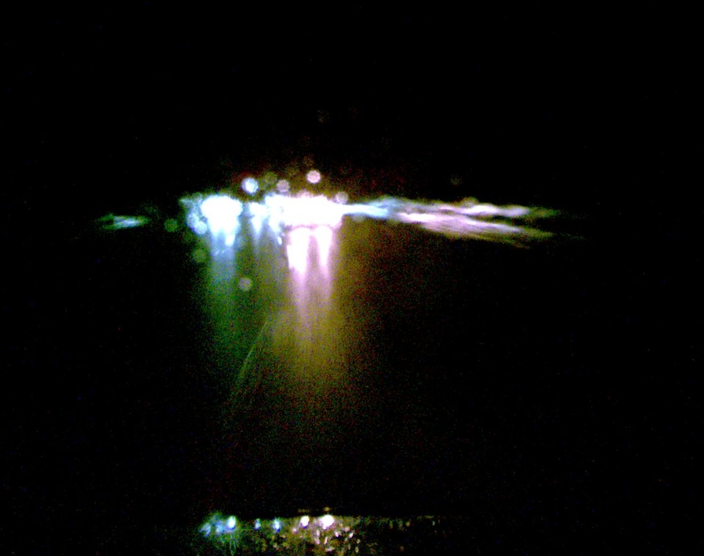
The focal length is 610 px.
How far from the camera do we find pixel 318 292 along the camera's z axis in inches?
421

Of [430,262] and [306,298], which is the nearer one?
[306,298]

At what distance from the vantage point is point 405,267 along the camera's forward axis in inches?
527

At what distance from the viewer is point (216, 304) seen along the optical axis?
1032cm

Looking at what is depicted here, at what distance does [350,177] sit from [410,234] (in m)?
40.4

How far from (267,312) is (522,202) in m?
18.0

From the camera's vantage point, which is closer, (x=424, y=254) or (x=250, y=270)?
(x=250, y=270)

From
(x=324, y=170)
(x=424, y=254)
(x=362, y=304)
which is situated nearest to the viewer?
(x=362, y=304)

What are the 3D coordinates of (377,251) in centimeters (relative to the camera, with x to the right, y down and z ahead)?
(72, -76, 1739)

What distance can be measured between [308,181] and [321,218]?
39.7 metres

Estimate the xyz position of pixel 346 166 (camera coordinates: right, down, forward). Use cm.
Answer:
(-60, -1279, 6980)

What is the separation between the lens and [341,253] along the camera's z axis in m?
17.2

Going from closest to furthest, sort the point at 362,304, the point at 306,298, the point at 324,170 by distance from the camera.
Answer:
the point at 362,304
the point at 306,298
the point at 324,170

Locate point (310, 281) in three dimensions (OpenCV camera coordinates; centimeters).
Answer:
(-81, 7, 1225)

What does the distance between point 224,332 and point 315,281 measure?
4.22 metres

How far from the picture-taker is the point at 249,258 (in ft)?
56.6

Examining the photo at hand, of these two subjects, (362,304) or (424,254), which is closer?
(362,304)

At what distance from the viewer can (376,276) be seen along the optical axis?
40.5 feet

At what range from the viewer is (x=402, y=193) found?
41350 millimetres

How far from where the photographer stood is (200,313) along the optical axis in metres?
9.33

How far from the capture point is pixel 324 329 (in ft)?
26.0

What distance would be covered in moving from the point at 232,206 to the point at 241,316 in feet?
161

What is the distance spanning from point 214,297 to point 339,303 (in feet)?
8.24
